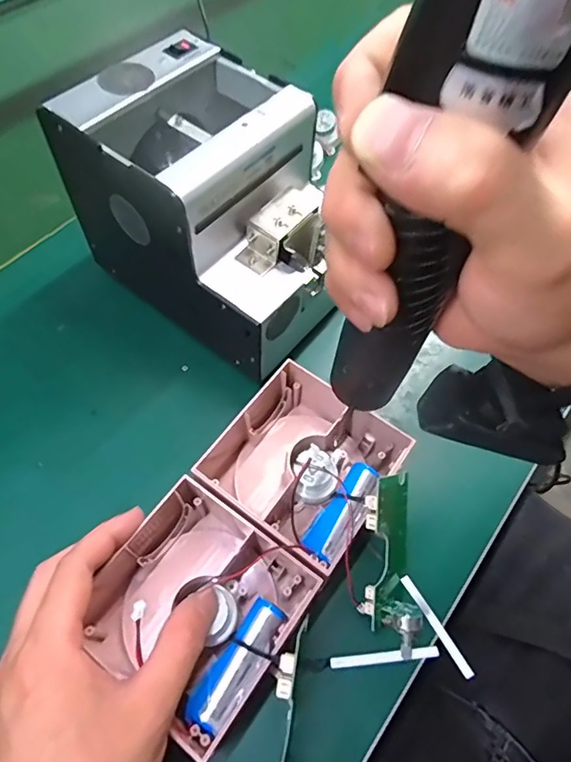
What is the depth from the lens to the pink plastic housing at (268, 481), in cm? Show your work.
Edge pixels: (193, 465), (338, 562)
Physical size across the view ≈ 11.4 cm
Apparent size = √((338 − 193)² + (562 − 465)²) = 174 px
Focal length ≈ 500 px
Distance from the camera = focal length × physical size ÷ apparent size = 500 × 11.4 ÷ 174 = 32.8 cm
